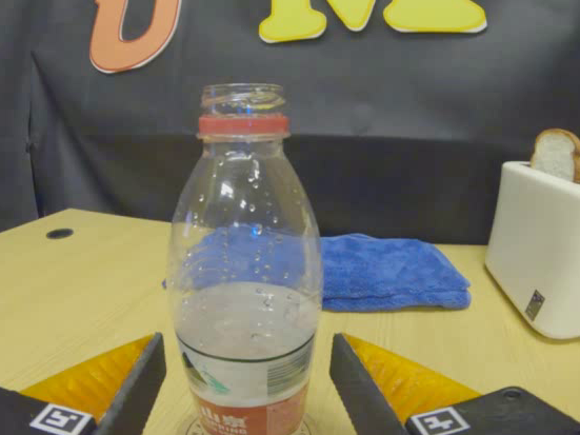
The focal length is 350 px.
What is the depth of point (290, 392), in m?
0.14
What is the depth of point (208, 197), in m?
0.12
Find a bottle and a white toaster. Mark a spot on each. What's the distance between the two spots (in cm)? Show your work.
Bottle: at (242, 271), depth ≈ 11.6 cm
White toaster: at (541, 220), depth ≈ 25.5 cm
Gap in the image plane ≈ 30.1 cm
Depth gap = 25.5 - 11.6 = 13.9 cm
Straight-line distance = √(gap in the image plane² + depth gap²) = √(30.1² + 13.9²) = 33.2 cm
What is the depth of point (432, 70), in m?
0.43
